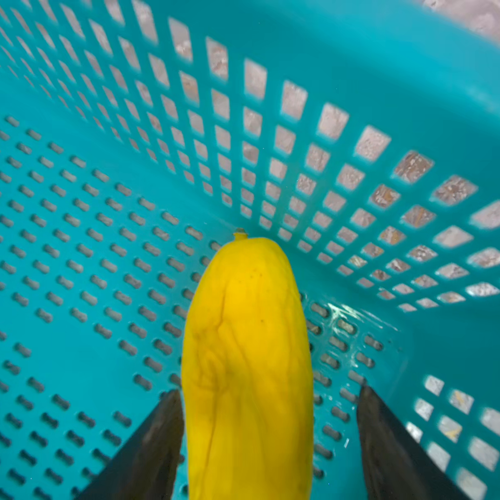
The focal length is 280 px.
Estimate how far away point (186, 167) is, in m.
0.13
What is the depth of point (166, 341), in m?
0.14
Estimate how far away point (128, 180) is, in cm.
15.3
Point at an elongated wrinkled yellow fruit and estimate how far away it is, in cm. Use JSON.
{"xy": [247, 370], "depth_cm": 9.8}
